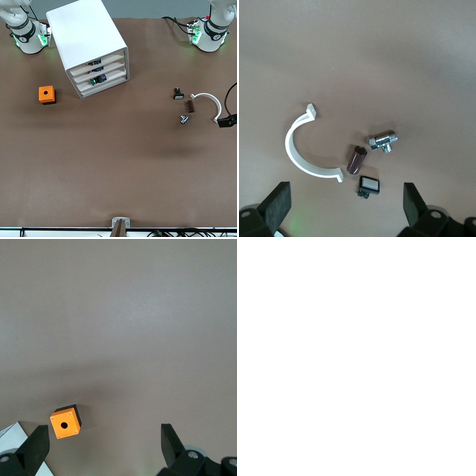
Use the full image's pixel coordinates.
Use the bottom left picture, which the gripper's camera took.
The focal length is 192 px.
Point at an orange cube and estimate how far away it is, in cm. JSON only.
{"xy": [66, 420], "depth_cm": 59.4}
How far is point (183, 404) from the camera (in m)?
0.66
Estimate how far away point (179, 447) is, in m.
0.11
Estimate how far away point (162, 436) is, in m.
0.15
